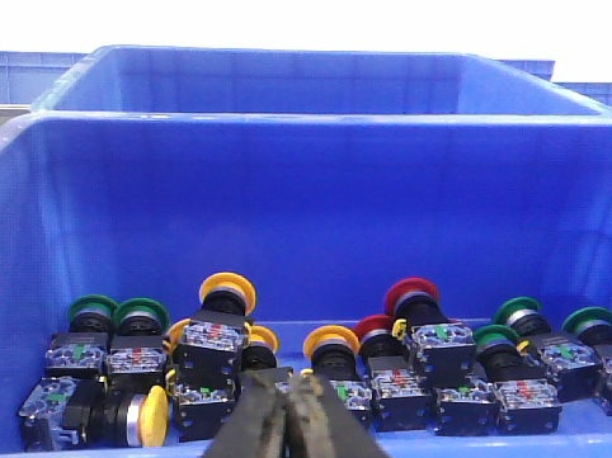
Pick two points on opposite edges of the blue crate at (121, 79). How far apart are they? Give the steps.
Physical size ≈ 42.7 cm
Edges: (60, 77), (561, 89)
Size in the image = √((561 − 60)² + (89 − 77)²) = 501 px
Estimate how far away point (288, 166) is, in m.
0.422
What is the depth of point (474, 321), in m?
0.494
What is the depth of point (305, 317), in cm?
48.1
